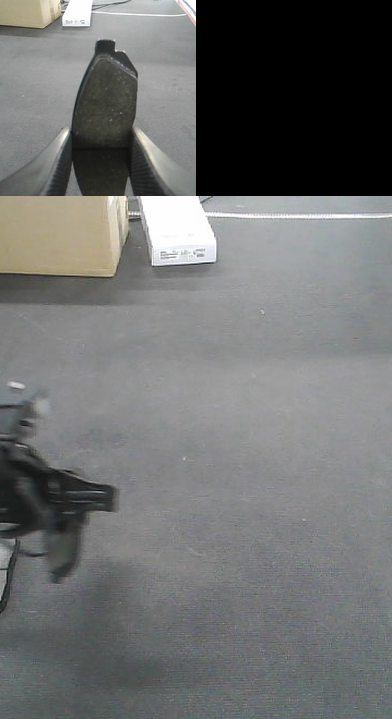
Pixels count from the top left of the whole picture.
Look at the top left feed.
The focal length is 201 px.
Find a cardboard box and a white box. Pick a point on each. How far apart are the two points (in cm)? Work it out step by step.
Cardboard box: at (15, 12), depth ~ 96.9 cm
White box: at (78, 14), depth ~ 104.3 cm
Gap in the image plane ~ 29.2 cm
Depth gap = 104.3 - 96.9 = 7.4 cm
Straight-line distance = sqrt(gap in the image plane**2 + depth gap**2) = sqrt(29.2**2 + 7.4**2) = 30.1 cm
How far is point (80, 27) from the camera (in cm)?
101.6
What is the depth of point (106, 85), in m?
0.11
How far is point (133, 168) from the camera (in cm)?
10.9
